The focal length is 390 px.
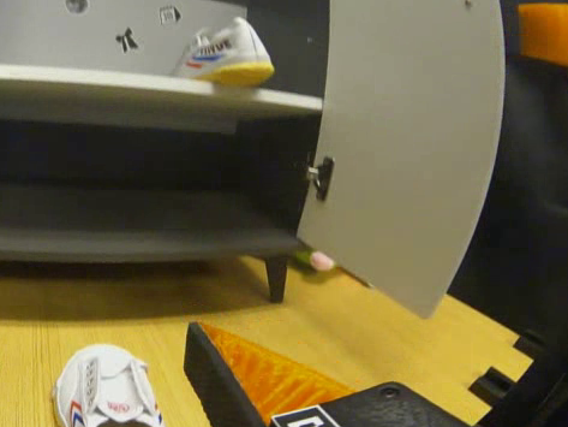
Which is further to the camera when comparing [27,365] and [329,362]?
[329,362]

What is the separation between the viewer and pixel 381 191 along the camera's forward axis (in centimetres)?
40.9

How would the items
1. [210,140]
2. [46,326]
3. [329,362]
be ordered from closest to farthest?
[46,326] < [329,362] < [210,140]

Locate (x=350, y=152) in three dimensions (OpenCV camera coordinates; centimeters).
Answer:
(8.0, -7.5, 44.3)

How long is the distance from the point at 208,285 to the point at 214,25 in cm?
48.8

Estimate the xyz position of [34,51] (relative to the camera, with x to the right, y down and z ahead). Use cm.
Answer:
(-36.6, -29.0, 44.8)

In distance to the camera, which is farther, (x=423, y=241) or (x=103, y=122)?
(x=103, y=122)

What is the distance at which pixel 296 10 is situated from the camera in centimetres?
50.6

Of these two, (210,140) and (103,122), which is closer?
(103,122)

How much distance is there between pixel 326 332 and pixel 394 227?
0.195 m

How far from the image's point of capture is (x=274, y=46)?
56.4 centimetres

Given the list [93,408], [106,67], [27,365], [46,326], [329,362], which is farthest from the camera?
[106,67]

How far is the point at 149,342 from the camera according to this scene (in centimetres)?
39.3

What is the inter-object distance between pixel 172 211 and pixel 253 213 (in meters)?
0.122

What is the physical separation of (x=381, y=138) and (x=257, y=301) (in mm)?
292

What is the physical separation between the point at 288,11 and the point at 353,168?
29.8 centimetres

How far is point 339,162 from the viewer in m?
0.459

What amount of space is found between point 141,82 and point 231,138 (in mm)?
334

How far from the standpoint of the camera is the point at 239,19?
0.359 meters

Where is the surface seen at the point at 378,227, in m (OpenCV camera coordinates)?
(0.106, 0.019, 0.412)

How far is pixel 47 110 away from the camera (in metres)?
0.472

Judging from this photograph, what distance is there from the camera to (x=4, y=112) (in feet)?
1.424

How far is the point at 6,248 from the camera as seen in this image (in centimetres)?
29.5
